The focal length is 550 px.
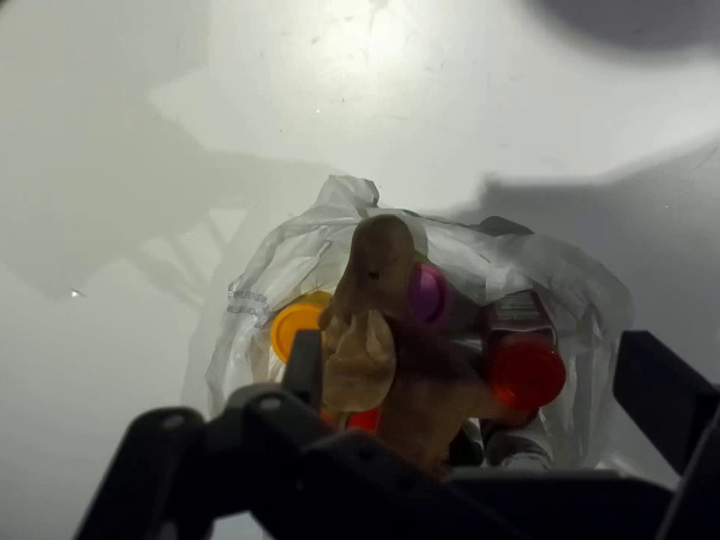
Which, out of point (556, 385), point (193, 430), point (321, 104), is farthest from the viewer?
point (321, 104)

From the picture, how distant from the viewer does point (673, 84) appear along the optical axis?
14.22 inches

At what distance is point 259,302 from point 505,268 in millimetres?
178

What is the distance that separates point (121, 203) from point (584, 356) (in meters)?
0.37

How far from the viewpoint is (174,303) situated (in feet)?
1.53

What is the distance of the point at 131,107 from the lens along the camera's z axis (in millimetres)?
422

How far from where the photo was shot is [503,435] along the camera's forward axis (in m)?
0.38

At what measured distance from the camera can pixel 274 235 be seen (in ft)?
1.21

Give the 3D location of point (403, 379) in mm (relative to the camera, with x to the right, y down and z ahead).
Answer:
(24, 60, 301)

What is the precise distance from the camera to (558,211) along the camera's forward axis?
39.5 cm

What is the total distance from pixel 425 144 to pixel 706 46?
189mm

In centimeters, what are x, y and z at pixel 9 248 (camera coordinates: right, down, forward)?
(-30.0, -1.8, 47.7)

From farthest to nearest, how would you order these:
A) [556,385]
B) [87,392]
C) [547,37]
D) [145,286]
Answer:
[87,392] → [145,286] → [547,37] → [556,385]

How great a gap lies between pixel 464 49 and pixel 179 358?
13.34 inches

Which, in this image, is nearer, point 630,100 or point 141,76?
point 630,100

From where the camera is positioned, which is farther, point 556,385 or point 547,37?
point 547,37

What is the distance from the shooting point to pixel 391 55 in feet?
1.25

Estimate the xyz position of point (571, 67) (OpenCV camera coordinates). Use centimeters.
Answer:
(14.2, -13.6, 36.7)

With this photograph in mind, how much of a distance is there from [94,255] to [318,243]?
0.21 m

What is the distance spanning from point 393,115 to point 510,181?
9.6 centimetres

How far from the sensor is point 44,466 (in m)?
0.54

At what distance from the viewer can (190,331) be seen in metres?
0.47

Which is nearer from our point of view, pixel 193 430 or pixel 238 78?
pixel 193 430
